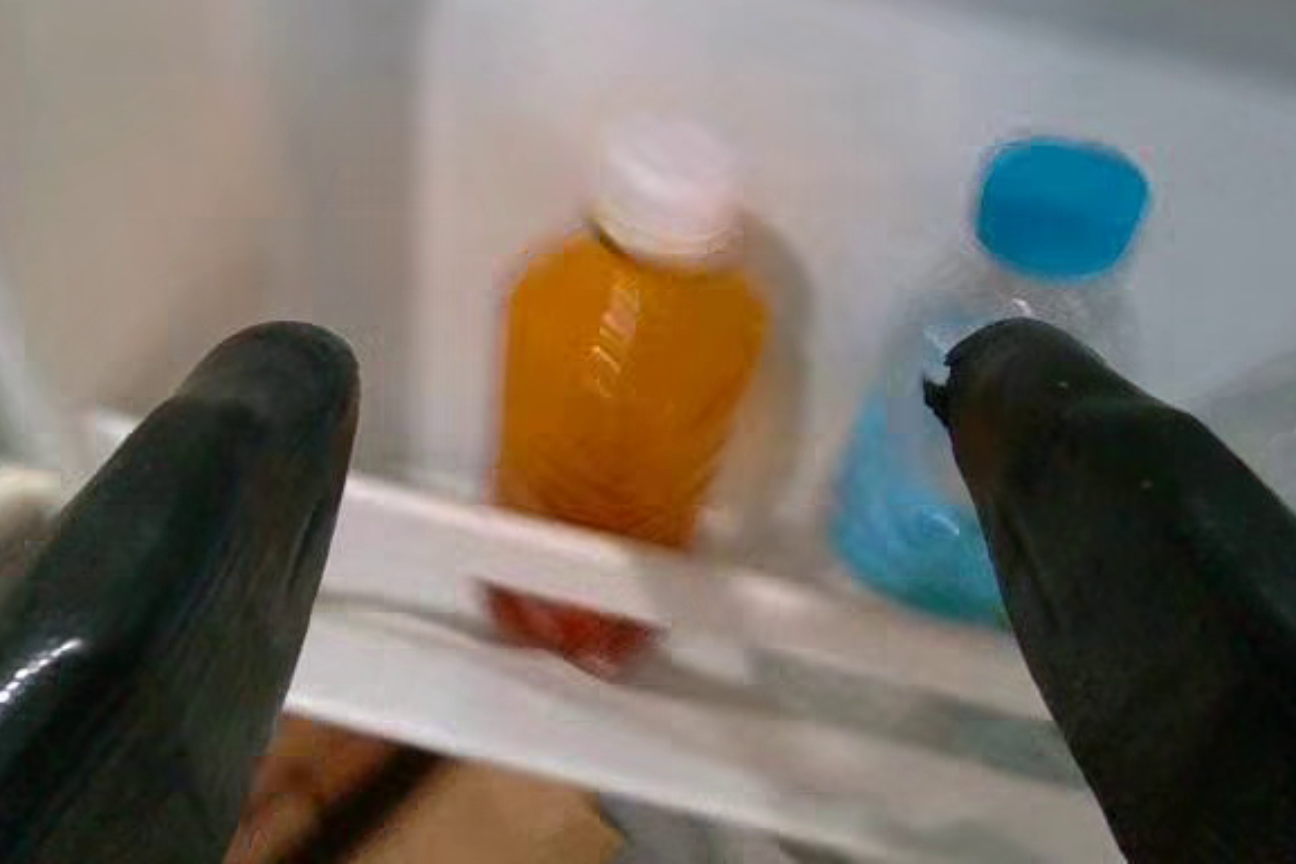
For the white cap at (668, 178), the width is 3 centimetres.
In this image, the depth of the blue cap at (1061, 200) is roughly 16 centimetres.
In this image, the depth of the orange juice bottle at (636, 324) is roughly 20 centimetres.
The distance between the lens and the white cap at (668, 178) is 19 centimetres.
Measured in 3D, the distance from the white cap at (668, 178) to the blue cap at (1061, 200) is 8 centimetres.
